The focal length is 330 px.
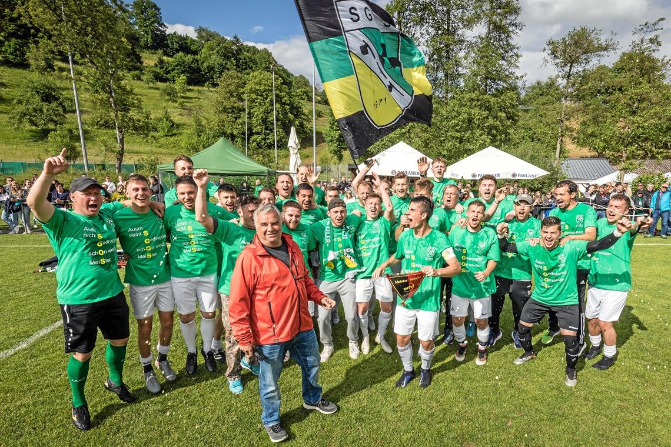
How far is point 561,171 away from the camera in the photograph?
80.5 feet

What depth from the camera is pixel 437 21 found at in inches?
810

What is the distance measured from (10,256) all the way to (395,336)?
12.0 m

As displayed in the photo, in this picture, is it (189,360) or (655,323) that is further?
(655,323)

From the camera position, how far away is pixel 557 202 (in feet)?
17.0

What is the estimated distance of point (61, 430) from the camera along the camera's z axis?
3.37 meters

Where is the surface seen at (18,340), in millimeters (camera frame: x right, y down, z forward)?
(-4982, 1846, 5152)

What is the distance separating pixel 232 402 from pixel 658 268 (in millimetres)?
11757

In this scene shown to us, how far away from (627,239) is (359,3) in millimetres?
5037

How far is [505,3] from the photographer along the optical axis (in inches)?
816

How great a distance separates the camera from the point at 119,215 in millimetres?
3775

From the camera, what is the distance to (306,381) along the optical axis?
357 centimetres

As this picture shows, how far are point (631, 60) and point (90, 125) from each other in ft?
142

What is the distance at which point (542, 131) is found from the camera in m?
28.9

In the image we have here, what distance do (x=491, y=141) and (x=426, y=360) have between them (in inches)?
780

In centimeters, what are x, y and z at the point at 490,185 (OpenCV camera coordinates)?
(264, -65, 557)

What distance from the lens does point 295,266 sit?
3199mm

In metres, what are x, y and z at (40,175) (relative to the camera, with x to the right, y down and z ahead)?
(-2.47, -0.40, 2.75)

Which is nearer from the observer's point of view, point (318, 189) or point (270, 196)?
point (270, 196)

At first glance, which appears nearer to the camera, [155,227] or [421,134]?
[155,227]

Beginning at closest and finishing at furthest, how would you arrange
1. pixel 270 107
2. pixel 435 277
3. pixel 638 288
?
pixel 435 277
pixel 638 288
pixel 270 107

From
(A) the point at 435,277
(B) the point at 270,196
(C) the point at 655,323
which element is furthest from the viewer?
(C) the point at 655,323

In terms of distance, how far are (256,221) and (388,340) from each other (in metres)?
3.46
